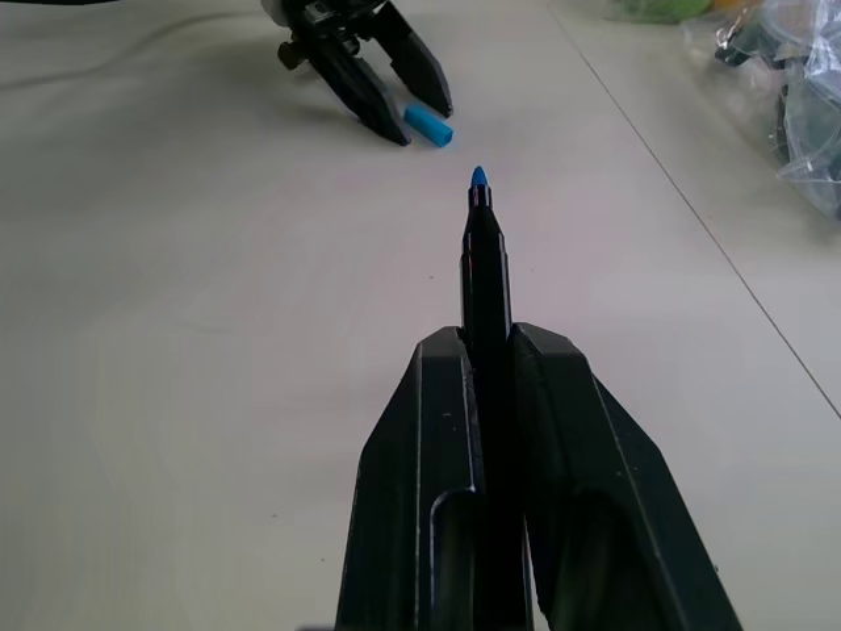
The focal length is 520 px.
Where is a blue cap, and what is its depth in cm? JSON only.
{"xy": [418, 117], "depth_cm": 32.6}
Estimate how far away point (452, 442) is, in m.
0.063
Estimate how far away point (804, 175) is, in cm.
31.3
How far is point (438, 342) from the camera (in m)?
0.092
